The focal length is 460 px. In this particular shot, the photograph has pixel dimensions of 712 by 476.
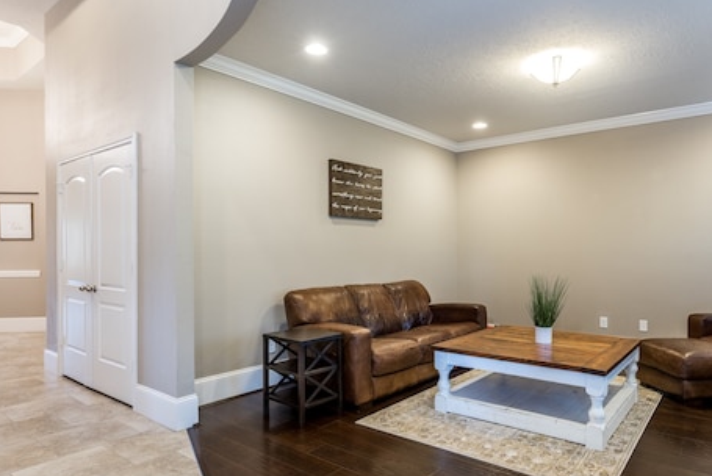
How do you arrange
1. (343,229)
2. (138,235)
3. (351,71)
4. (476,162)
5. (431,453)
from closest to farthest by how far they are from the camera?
1. (431,453)
2. (138,235)
3. (351,71)
4. (343,229)
5. (476,162)

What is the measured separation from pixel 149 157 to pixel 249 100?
3.76ft

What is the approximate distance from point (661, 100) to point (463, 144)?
8.44 ft

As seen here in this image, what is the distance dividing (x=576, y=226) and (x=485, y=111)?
1.87 metres

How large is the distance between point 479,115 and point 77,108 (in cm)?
402

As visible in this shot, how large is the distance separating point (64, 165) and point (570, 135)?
5.53m

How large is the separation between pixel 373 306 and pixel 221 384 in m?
1.63

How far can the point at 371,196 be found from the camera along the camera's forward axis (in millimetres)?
5373

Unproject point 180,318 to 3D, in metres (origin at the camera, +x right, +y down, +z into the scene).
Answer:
(-1.18, 0.55, 3.22)

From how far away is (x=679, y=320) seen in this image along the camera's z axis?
4826 millimetres

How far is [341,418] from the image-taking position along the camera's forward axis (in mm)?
3359

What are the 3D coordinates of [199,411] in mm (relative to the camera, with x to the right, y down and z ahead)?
(-1176, 1320, 3569)

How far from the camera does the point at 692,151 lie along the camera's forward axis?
481cm

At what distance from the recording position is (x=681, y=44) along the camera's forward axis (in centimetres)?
338

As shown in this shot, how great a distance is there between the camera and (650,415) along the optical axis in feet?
10.4

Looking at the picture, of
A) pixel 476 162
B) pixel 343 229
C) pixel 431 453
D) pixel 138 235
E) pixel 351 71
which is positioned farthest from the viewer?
pixel 476 162

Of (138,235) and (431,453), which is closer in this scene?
(431,453)

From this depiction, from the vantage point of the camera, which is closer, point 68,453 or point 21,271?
point 68,453

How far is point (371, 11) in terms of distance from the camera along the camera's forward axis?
318cm

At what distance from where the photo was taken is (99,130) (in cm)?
400

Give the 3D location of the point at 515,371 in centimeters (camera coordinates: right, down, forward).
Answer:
(111, 93, 307)

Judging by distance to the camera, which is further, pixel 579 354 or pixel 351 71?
pixel 351 71

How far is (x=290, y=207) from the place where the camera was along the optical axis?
14.9 feet
